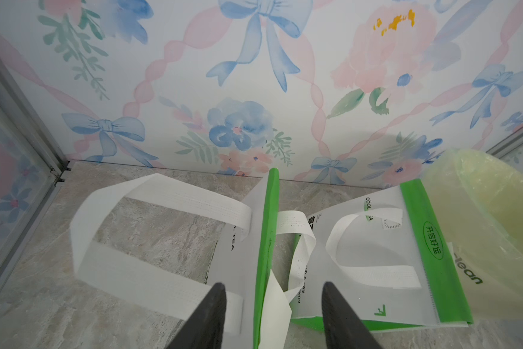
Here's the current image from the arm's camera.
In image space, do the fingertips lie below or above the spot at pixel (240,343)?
above

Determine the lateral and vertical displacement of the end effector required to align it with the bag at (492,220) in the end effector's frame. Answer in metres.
right: 0.292 m, then down: 0.082 m

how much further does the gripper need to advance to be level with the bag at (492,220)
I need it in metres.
approx. 0.152 m

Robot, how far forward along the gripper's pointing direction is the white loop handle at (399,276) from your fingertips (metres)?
approx. 0.118 m

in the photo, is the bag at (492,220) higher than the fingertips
yes

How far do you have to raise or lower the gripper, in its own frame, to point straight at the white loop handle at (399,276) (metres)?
down: 0.142 m

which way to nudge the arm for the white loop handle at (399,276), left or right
right

